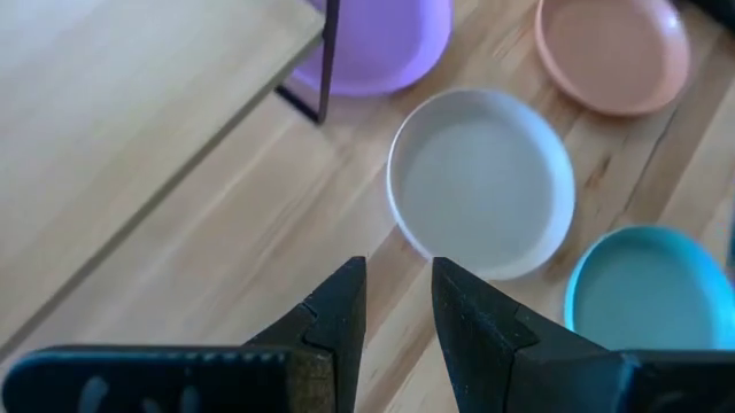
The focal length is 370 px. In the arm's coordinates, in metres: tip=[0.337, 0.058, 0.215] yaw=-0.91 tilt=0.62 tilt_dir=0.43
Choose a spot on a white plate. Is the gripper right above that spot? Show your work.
White plate: at (480, 176)
Spot straight below the gripper: (342, 296)
Gap right in the picture ≈ 0.136 m
Gap up in the picture ≈ 0.116 m
Picture right, in the arm's axes = (cos(yaw), sin(yaw)) = (cos(-0.91), sin(-0.91)) = (0.614, -0.790)
Picture up, in the arm's axes = (-sin(yaw), cos(yaw)) = (0.790, 0.614)
Move = gap right × picture right + gap up × picture up = 0.136 × (0.614, -0.790) + 0.116 × (0.790, 0.614) = (0.175, -0.036) m
New position = tip + move = (0.337, 0.058) + (0.175, -0.036) = (0.512, 0.022) m
Distance to move = √(0.175² + (-0.036)²) = 0.179 m
Lined up (within 0.02 m)? 0.179 ≥ 0.02, so no
